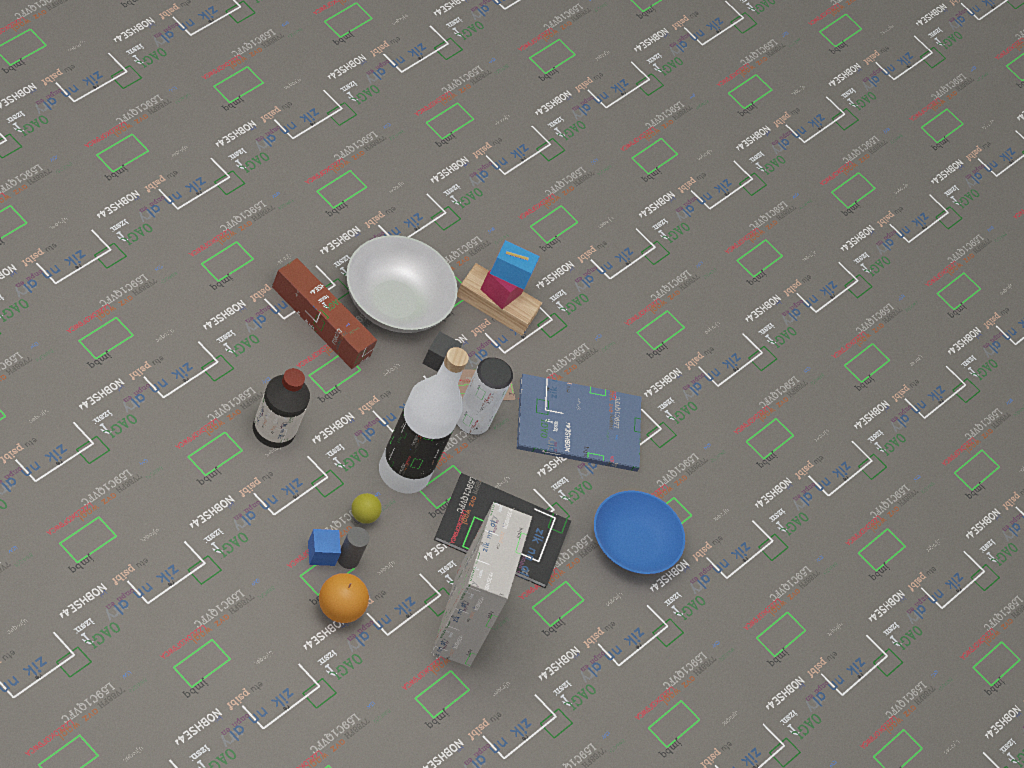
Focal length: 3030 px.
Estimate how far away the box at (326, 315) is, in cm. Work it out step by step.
Real span ≈ 18.4 cm
Edges: (280, 268), (367, 358)
Apparent span = √((367 - 280)² + (358 - 268)²) = 125 px
Depth = focal length × real span / apparent span = 3030 × 18.4 / 125 = 446.0 cm
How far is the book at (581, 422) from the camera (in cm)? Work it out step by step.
Real span ≈ 18.3 cm
Edges: (519, 411), (639, 433)
Apparent span = √((639 - 519)² + (433 - 411)²) = 122 px
Depth = focal length × real span / apparent span = 3030 × 18.3 / 122 = 454.5 cm
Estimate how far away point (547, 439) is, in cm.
441.4
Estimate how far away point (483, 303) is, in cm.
450.5
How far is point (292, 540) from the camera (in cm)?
421.8
